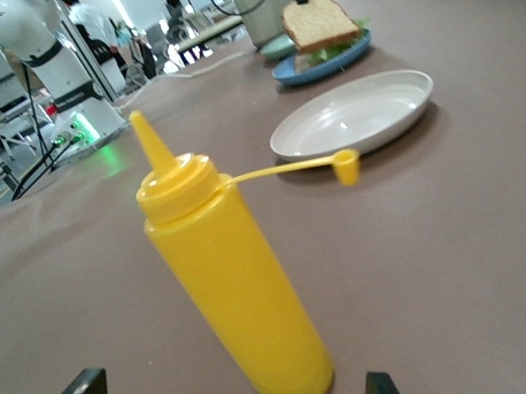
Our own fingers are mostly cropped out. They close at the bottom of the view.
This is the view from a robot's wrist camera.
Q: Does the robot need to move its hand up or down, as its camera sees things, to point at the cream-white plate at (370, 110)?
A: Up.
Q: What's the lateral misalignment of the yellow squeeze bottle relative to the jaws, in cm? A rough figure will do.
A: 2 cm left.
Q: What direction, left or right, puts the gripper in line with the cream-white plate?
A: Right.
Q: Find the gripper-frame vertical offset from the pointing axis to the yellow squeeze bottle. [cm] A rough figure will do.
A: 5 cm up.
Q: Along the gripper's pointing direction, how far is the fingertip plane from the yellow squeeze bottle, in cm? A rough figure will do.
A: 3 cm.
